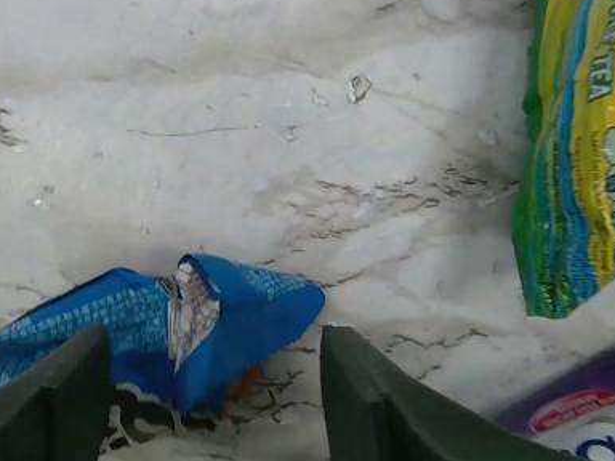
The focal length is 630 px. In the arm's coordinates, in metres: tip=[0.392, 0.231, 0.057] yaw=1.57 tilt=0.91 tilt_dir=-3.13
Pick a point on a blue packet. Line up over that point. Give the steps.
Blue packet: pixel (242, 316)
Going straight down, the gripper lands at: (216, 338)
Error right in the picture ≈ 0.006 m
Error up in the picture ≈ 0.005 m
Picture right, in the arm's axes = (cos(yaw), sin(yaw)) = (cos(1.57), sin(1.57)) = (0.001, 1.000)
Picture up, in the arm's axes = (-sin(yaw), cos(yaw)) = (-1.000, 0.001)
Move = error right * picture right + error up * picture up = 0.006 * (0.001, 1.000) + 0.005 * (-1.000, 0.001) = (-0.005, 0.006) m
New position = tip + move = (0.392, 0.231) + (-0.005, 0.006) = (0.387, 0.237) m
Length of the move = sqrt((-0.005)^2 + 0.006^2) = 0.008 m
Lined up already (within 0.02 m)? 0.008 < 0.02, so yes
